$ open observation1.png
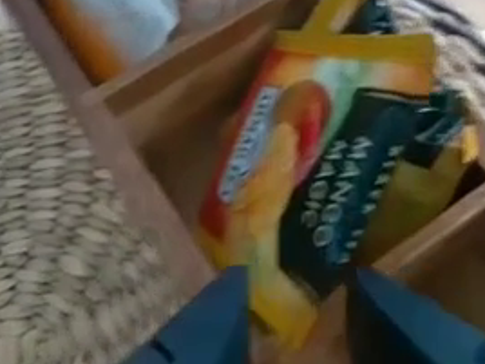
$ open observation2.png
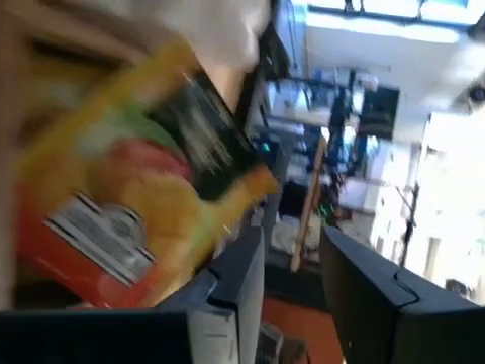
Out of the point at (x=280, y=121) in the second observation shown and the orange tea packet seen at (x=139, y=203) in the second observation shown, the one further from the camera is the point at (x=280, y=121) in the second observation shown.
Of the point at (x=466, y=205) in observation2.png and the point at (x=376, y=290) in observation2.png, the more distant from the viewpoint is the point at (x=466, y=205) in observation2.png.
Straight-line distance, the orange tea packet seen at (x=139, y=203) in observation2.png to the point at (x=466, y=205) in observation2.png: 4.372 metres.
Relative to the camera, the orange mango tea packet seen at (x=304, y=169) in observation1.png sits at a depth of 0.131 metres.
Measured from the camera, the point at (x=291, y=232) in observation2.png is 2.949 metres away.
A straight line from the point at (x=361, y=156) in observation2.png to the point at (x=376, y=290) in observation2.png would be 3.686 metres long.
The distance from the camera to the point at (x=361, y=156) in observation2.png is 3.505 metres.
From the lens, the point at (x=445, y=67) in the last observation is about 3.944 metres away.
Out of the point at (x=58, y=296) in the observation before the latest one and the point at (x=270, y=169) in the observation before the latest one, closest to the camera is the point at (x=270, y=169) in the observation before the latest one.
